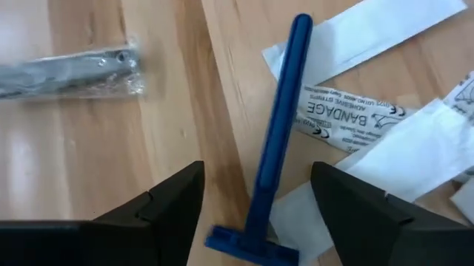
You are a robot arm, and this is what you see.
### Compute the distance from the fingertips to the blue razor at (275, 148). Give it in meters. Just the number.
0.016

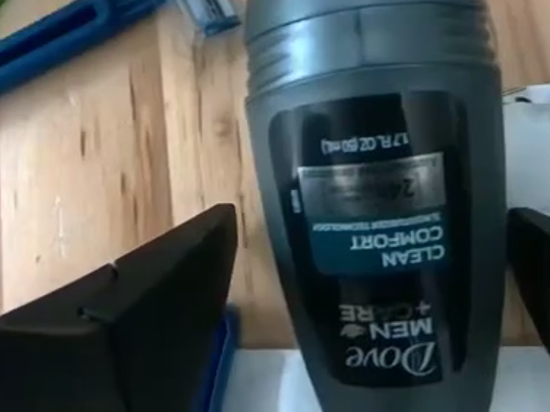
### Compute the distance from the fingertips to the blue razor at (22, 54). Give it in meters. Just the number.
0.097

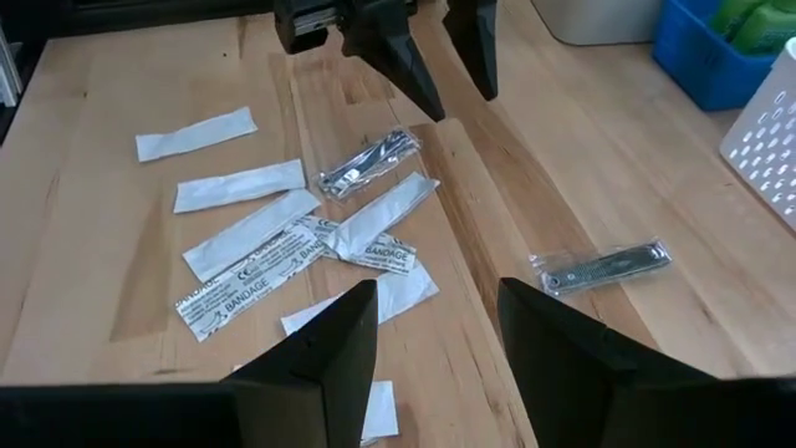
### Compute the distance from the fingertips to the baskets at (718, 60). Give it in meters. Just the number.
0.353

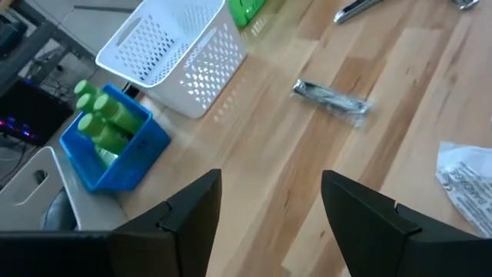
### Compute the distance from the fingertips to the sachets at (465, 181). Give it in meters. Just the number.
0.170

